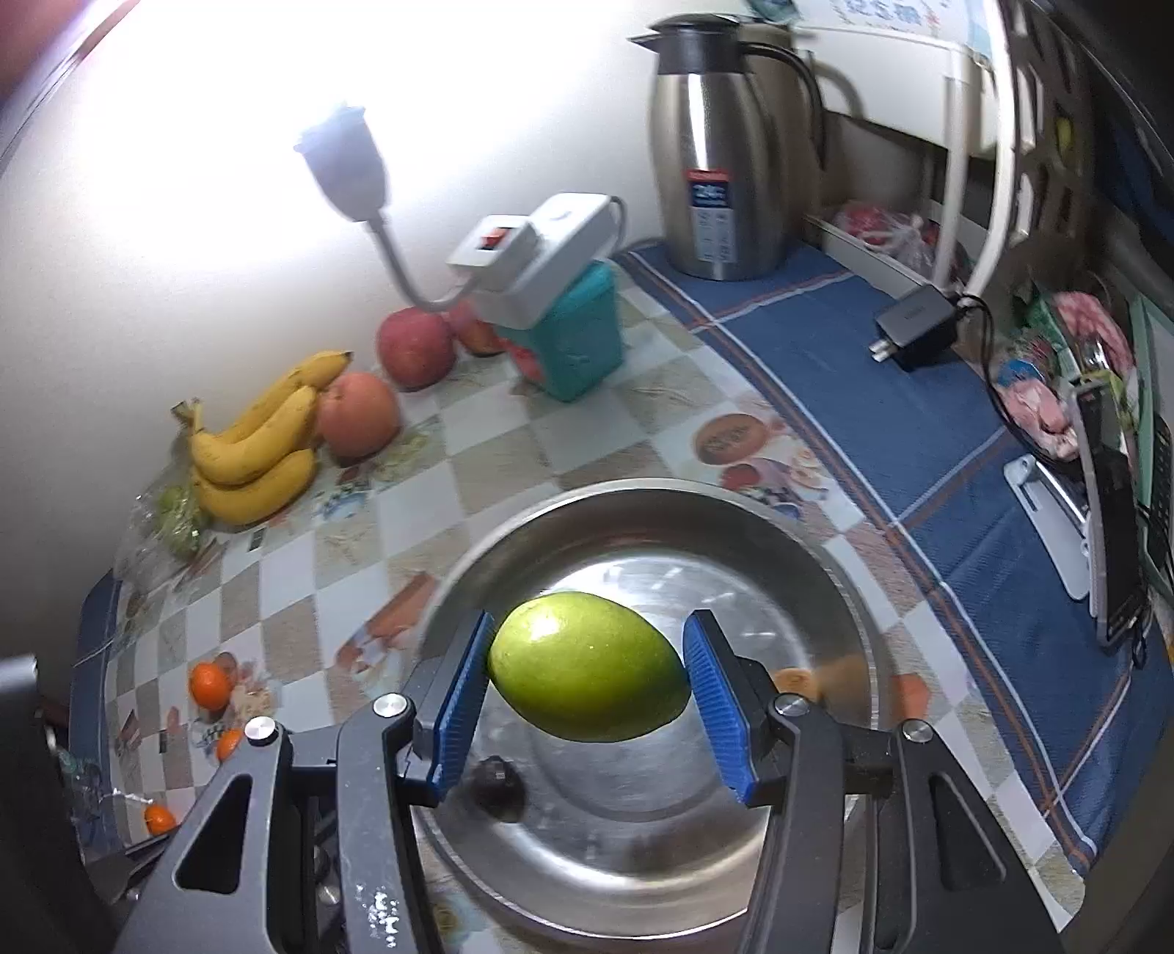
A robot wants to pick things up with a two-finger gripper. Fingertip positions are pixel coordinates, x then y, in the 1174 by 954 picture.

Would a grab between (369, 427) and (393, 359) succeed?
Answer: No

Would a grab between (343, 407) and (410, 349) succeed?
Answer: No

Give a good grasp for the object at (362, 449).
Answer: [[322, 447], [393, 382]]

